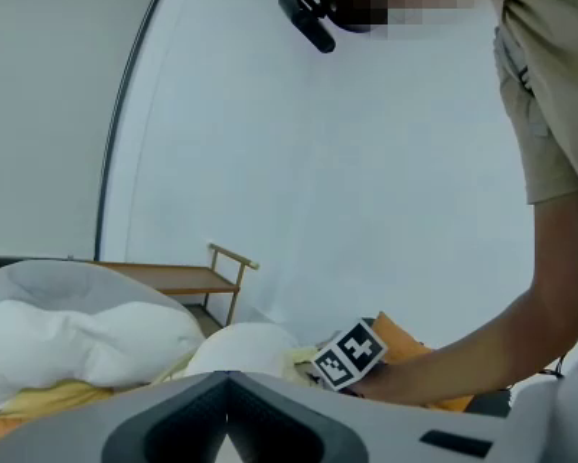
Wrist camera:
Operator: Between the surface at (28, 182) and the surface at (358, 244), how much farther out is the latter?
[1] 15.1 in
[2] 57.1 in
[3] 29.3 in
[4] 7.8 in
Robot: 3
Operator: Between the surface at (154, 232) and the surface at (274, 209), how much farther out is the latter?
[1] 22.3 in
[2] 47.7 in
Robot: 1
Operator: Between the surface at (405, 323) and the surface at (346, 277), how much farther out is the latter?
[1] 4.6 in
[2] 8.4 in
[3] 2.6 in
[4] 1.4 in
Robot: 2
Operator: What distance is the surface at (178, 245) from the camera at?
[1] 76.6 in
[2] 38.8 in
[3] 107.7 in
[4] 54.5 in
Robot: 2
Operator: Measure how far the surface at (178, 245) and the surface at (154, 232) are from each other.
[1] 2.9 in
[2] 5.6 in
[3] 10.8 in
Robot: 2
